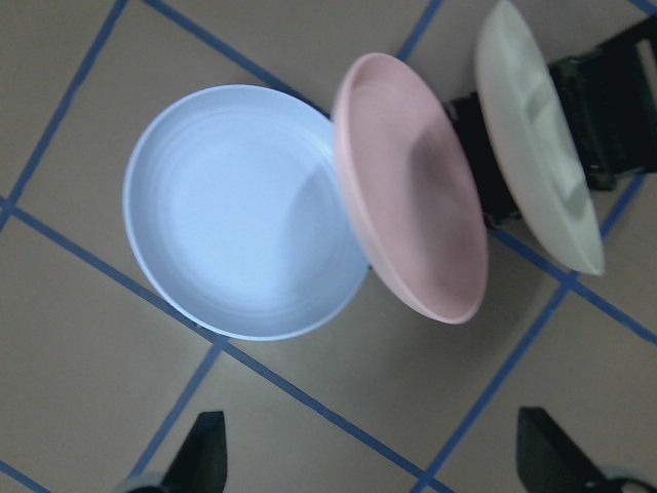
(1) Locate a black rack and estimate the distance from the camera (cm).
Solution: <616, 113>, 41.3 cm
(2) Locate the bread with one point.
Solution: Not visible
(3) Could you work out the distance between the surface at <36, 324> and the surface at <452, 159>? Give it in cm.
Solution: 41.2 cm
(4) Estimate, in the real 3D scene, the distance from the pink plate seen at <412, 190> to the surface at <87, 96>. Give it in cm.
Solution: 30.2 cm
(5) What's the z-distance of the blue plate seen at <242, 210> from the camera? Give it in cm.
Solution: 43.0 cm
